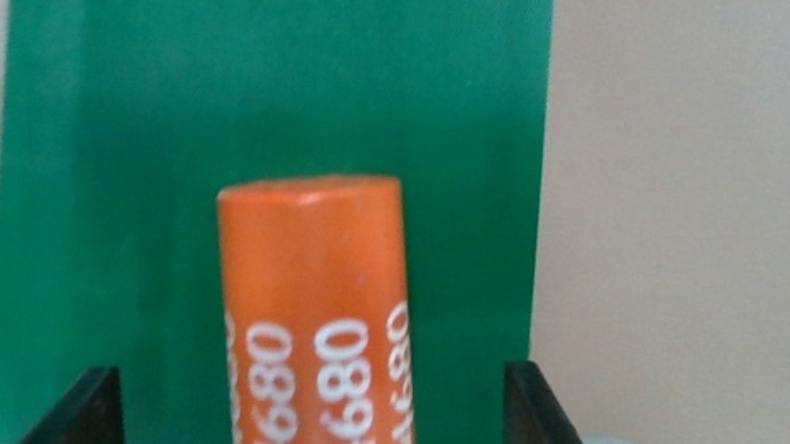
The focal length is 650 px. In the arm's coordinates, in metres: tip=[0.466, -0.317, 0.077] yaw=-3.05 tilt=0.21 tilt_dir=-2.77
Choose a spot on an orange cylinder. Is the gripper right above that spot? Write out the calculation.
Orange cylinder: at (313, 244)
Going straight down, the gripper lands at: (317, 378)
Offset right in the picture ≈ -0.003 m
Offset up in the picture ≈ 0.039 m
Picture right, in the arm's axes = (cos(yaw), sin(yaw)) = (cos(-3.05), sin(-3.05)) = (-0.996, -0.091)
Picture up, in the arm's axes = (-sin(yaw), cos(yaw)) = (0.091, -0.996)
Move = offset right · picture right + offset up · picture up = -0.003 · (-0.996, -0.091) + 0.039 · (0.091, -0.996) = (0.007, -0.039) m
Target = tip + move = (0.466, -0.317) + (0.007, -0.039) = (0.473, -0.356) m
Distance to move = √(0.007² + (-0.039)²) = 0.040 m
Lined up (within 0.02 m)? 0.040 ≥ 0.02, so no
